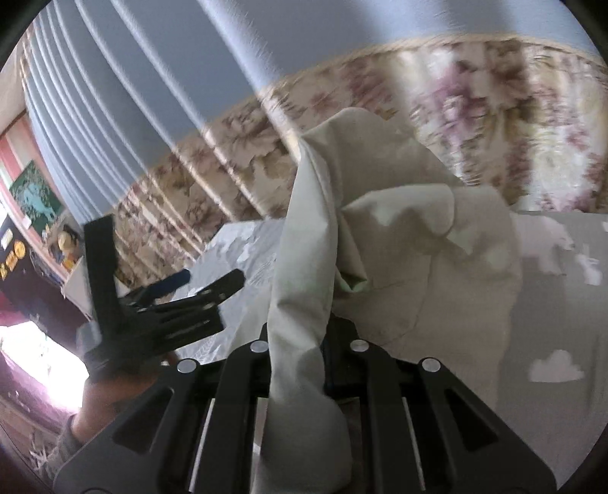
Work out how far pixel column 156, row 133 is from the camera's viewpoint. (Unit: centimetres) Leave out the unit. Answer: 49.3
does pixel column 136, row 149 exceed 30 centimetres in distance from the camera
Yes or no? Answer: Yes
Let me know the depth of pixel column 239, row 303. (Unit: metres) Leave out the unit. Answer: 0.380
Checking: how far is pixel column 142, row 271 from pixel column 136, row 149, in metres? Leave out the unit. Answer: 1.106
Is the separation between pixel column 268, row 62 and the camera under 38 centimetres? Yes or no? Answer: Yes
